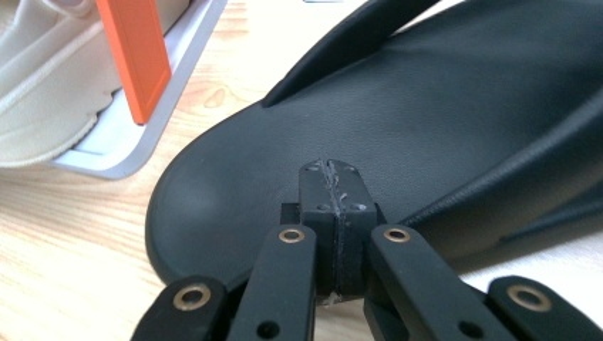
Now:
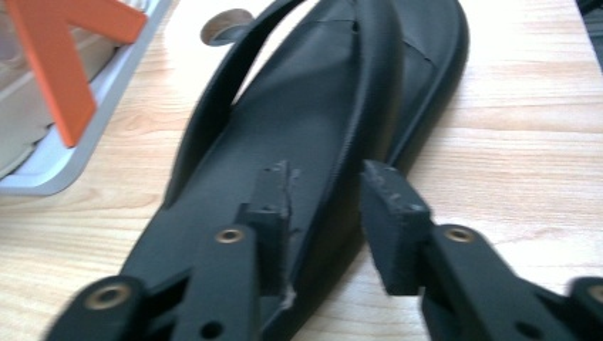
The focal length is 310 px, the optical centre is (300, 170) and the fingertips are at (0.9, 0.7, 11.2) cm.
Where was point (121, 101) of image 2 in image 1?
[198, 67]
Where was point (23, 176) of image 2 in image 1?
[86, 154]
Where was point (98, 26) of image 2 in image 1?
out of view
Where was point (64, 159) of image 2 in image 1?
[133, 139]
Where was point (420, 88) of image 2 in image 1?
out of view
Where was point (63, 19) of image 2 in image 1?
out of view
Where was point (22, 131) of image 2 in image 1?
[85, 98]
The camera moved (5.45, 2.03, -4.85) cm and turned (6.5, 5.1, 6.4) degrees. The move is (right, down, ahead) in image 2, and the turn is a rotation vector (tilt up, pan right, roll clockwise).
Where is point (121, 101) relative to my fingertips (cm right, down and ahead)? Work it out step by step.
Same point in image 1: (198, 67)
Lens distortion: small
Without the rotation = (198, 67) rotated by (-6.5, -5.1, -6.4) degrees = (161, 115)
Disparity in x = 161 - 121 = 40 px
Pixels from centre = 161 - 300 = -139 px
Depth = (focal length * move right - pixels from centre * move ahead) / disparity = (310 * 5.45 - (-139) * (-4.85)) / 40 = (1689.5 - 674.15) / 40 = 1015.35 / 40 = 25.4 cm
Right of the camera: about -14.8 cm
Down from the camera: about -5.7 cm
Offset = (right, down, depth) - fingertips = (-14.8, -5.7, 25.4) - (0.9, 0.7, 11.2) = (-15.7, -6.4, 14.2) cm
If I closed now, would that point be between the fingertips? no
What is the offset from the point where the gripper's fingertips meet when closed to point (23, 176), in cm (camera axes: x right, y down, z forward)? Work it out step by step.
Same point in image 1: (86, 154)
Lens distortion: small
Without the rotation = (86, 154) rotated by (-6.5, -5.1, -6.4) degrees = (43, 217)
Disparity in y = 217 - 176 = 41 px
Pixels from centre = 217 - 170 = 47 px
Depth = (focal length * move down - pixels from centre * move ahead) / disparity = (310 * 2.03 - 47 * (-4.85)) / 41 = (629.3 - (-227.95)) / 41 = 857.25 / 41 = 20.9 cm
Right of the camera: about -18.9 cm
Down from the camera: about 0.5 cm
Offset = (right, down, depth) - fingertips = (-18.9, 0.5, 20.9) - (0.9, 0.7, 11.2) = (-19.8, -0.2, 9.7) cm
If I closed now, would that point be between the fingertips? no
